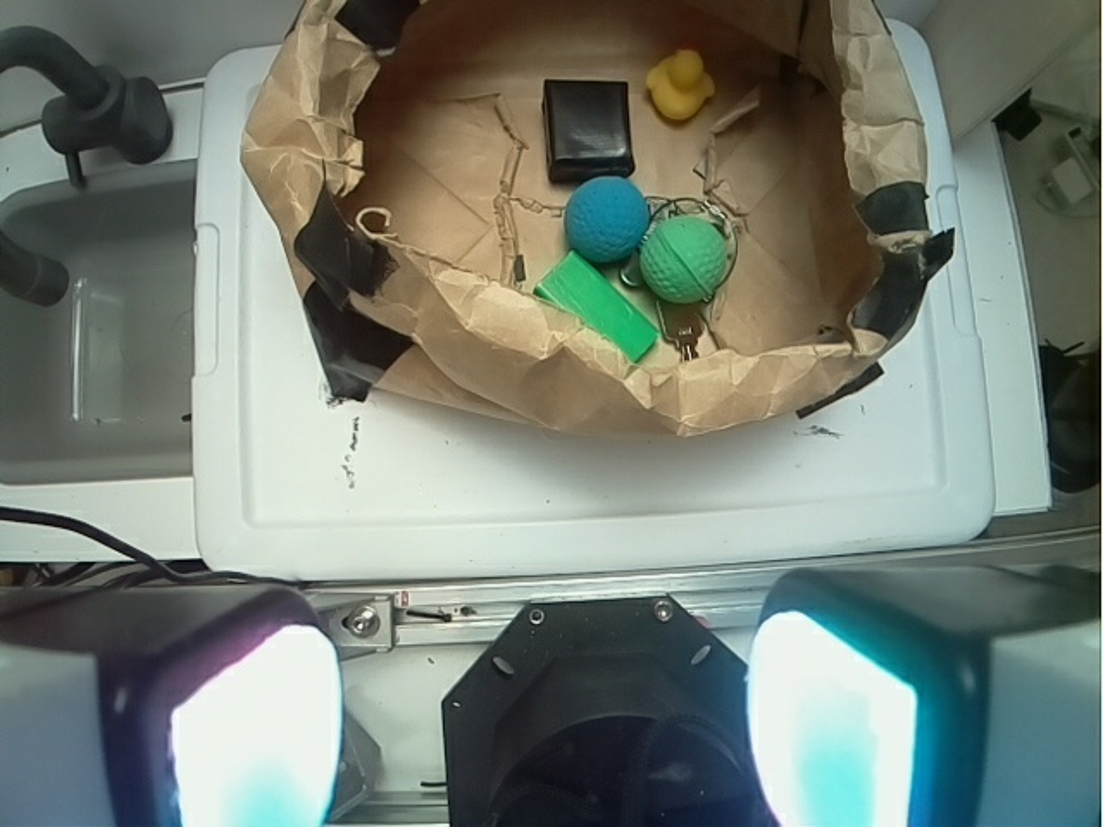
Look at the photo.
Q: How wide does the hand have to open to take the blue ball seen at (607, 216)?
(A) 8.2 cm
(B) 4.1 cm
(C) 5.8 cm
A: B
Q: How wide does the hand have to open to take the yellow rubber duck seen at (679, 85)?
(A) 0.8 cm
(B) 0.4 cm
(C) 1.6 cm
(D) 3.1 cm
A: D
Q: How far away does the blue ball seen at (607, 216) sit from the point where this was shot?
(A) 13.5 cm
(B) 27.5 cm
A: B
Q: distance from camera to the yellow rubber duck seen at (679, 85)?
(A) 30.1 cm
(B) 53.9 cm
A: A
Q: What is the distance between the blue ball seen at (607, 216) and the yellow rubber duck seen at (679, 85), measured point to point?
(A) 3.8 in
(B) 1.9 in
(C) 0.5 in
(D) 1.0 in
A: A
